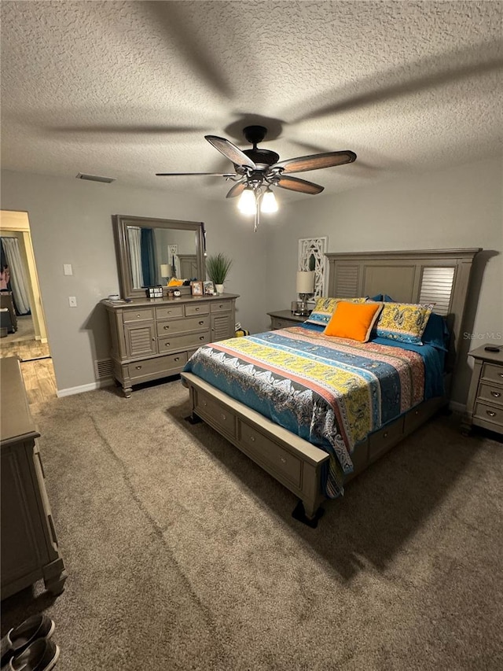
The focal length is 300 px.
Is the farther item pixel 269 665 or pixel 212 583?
pixel 212 583

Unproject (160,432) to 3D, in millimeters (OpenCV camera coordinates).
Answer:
(-838, 892, 2730)

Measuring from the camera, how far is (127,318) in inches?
132

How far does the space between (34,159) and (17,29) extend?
1795mm

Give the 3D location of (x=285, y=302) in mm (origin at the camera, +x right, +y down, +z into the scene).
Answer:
(577, -557, 4992)

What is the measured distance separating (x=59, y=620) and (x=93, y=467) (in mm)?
1063

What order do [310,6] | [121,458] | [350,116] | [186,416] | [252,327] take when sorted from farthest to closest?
[252,327] → [186,416] → [121,458] → [350,116] → [310,6]

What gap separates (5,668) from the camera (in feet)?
3.64

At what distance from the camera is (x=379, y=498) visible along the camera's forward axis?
196 centimetres

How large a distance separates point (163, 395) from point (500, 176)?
3964 mm

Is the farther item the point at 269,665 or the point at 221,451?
the point at 221,451

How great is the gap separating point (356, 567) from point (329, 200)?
3.95m

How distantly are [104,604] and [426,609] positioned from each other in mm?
1461

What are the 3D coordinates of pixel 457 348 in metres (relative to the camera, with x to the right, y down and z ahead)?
(2.07, 0.13, 2.97)

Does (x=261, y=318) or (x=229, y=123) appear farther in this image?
(x=261, y=318)

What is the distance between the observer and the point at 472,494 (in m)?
1.99

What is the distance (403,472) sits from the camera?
220cm

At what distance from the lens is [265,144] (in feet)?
7.78

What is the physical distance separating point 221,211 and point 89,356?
2.73 m

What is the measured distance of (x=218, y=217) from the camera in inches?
174

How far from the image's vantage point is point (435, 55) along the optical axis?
53.3 inches

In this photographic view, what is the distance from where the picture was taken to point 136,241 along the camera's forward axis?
3.72 meters

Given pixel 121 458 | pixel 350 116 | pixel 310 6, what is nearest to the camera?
pixel 310 6
